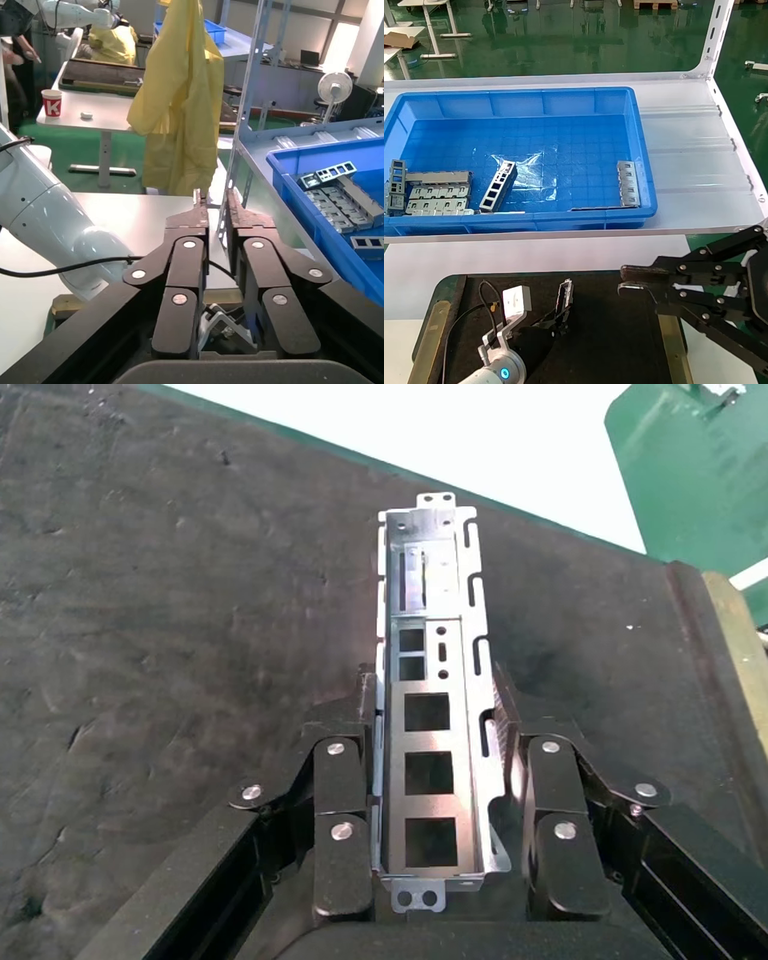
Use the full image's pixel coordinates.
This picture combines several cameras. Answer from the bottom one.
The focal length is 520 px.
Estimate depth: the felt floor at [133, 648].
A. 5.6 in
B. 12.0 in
A.
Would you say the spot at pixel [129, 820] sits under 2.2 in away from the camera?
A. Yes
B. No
B.
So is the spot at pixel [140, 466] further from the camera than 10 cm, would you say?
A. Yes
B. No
A.
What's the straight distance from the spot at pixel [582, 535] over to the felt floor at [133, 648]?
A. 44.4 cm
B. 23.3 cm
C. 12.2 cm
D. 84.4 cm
B.
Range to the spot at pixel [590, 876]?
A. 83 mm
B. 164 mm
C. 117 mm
A.
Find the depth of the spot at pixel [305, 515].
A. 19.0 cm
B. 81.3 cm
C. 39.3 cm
A.
